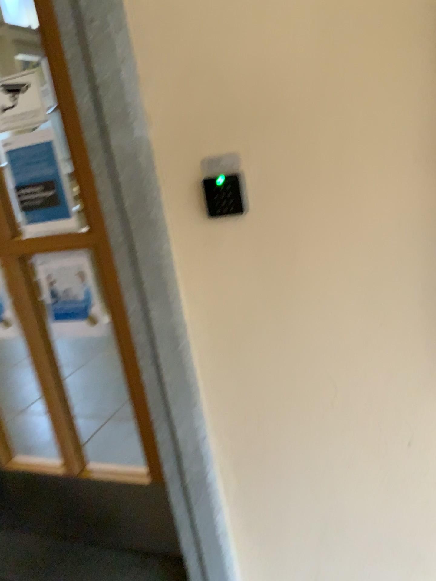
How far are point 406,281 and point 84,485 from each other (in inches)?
56.2

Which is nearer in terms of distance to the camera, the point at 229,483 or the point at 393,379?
the point at 393,379

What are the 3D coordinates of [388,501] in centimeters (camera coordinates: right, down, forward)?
(39, 50, 111)

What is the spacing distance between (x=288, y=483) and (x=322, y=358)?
1.16 ft

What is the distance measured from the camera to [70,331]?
1633mm

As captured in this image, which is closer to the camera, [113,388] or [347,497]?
[347,497]

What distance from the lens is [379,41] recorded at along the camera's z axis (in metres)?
0.85

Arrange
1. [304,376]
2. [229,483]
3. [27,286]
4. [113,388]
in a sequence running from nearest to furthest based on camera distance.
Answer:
[304,376] < [229,483] < [27,286] < [113,388]

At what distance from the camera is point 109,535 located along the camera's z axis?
1857mm

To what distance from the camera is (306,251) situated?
39.6 inches

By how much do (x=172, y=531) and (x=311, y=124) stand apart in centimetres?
148

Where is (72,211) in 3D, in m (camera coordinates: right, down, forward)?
(-0.44, -0.22, 1.47)

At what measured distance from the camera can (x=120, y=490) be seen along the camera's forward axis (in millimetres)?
1729

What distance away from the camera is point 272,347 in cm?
109

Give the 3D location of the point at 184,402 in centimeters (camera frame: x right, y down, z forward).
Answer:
(-8, 29, 118)

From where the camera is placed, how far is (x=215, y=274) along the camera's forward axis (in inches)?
43.0

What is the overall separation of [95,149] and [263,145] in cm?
37

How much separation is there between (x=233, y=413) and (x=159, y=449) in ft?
0.73

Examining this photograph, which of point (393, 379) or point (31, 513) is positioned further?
point (31, 513)

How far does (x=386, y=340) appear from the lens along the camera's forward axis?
100 centimetres

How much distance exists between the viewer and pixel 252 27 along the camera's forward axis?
91cm

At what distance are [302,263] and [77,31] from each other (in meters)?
0.66

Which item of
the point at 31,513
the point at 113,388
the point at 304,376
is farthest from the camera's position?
the point at 113,388
